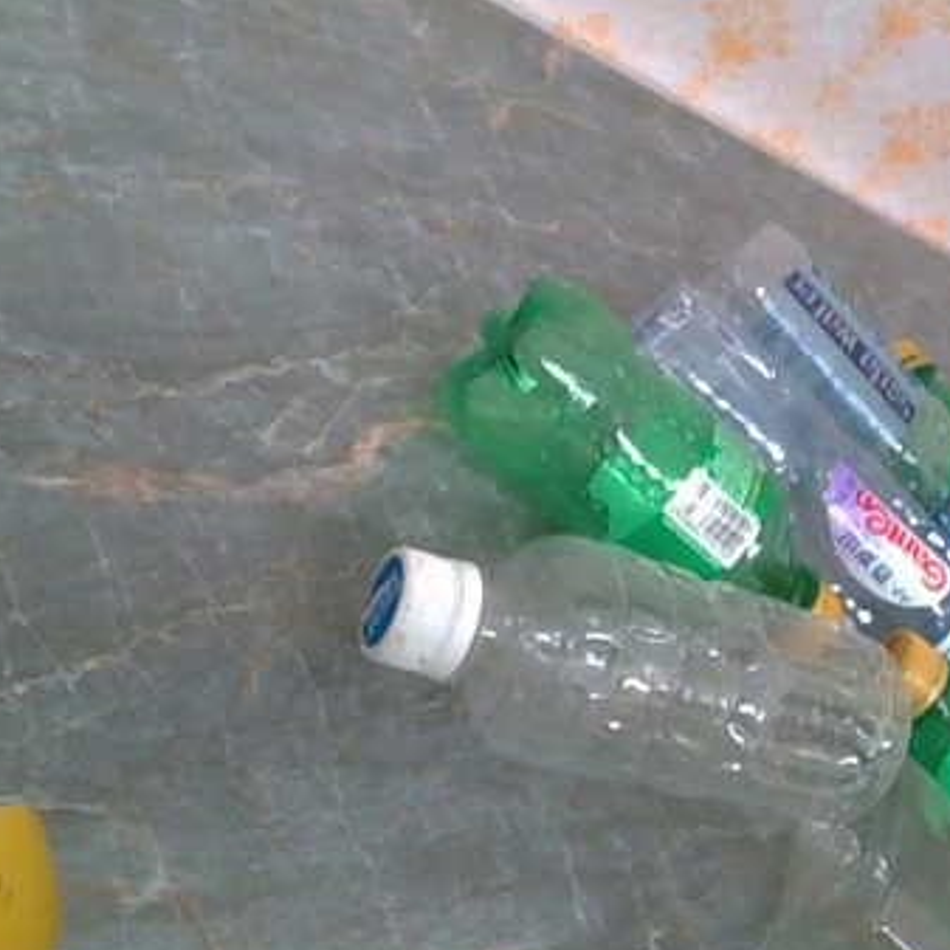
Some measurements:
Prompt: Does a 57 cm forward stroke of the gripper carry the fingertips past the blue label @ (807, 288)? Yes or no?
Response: Yes.

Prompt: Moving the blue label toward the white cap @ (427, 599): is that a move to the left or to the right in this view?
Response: Left.

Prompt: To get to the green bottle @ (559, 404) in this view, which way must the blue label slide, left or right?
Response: Left.

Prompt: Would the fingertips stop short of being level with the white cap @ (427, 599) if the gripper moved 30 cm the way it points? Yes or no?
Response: No.

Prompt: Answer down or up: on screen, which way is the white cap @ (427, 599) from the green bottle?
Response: Down.

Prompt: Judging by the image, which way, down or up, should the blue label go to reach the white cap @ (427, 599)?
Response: Down.

